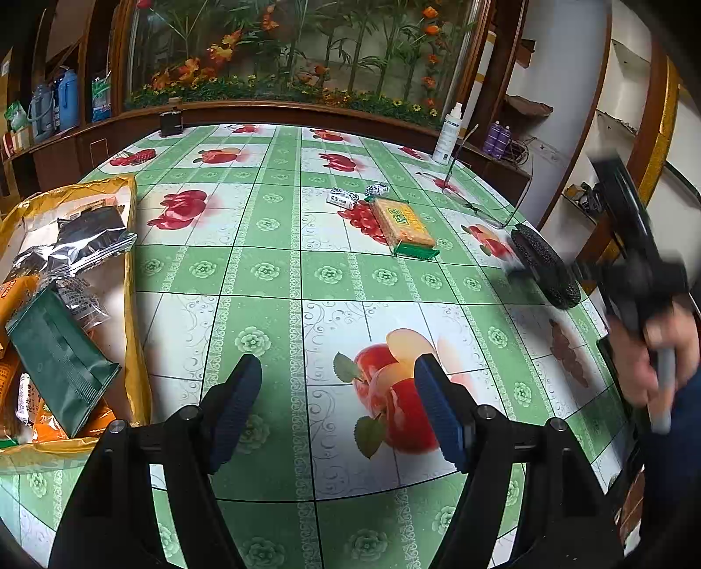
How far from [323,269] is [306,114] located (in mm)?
1165

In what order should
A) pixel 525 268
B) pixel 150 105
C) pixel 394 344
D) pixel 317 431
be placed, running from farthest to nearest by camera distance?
pixel 150 105
pixel 525 268
pixel 394 344
pixel 317 431

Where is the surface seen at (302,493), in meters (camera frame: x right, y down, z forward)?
(-0.017, 0.102, 0.105)

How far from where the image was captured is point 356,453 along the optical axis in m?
0.126

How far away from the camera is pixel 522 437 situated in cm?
6.1

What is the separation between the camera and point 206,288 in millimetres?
187

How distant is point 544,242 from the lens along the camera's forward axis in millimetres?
299

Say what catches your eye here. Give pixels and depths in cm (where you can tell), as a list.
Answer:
- black oval case (543, 267)
- dark green packet (61, 359)
- yellow biscuit pack (403, 223): 27.2 cm
- yellow box (128, 279): 13.2 cm
- green fruit-print tablecloth (281, 272): 21.5 cm
- white spray bottle (449, 134): 55.5 cm

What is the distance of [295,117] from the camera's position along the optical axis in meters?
1.076

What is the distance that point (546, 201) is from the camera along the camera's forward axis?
1244mm

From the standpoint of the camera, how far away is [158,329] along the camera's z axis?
0.152 meters

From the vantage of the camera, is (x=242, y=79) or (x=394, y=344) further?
(x=242, y=79)

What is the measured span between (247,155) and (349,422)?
0.423 m

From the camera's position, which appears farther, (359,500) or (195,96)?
(195,96)

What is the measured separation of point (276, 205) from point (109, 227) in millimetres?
183

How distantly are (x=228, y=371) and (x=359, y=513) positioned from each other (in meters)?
0.109

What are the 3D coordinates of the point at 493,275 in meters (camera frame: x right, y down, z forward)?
(0.183, -0.014, 0.278)

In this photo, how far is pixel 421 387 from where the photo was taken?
104mm
